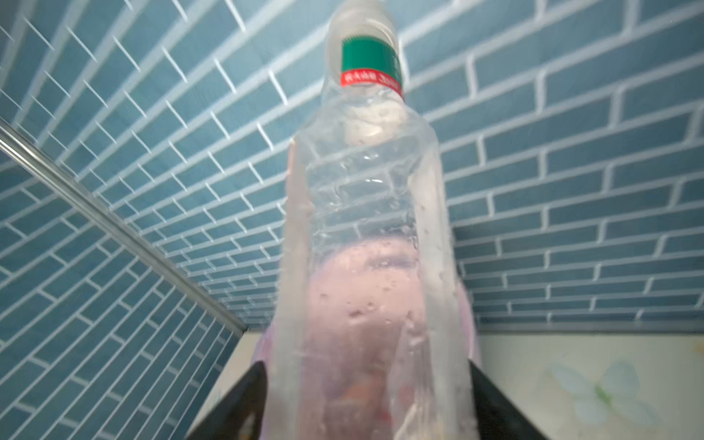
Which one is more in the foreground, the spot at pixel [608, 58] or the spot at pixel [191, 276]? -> The spot at pixel [608, 58]
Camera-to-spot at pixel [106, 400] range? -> 580 millimetres
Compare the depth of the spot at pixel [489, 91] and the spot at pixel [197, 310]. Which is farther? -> The spot at pixel [197, 310]
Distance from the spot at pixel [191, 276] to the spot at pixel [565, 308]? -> 940 millimetres
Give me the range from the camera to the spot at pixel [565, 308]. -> 456 millimetres
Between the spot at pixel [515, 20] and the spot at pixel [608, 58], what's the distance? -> 94 millimetres
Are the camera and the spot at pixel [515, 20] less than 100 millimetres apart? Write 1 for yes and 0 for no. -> 0
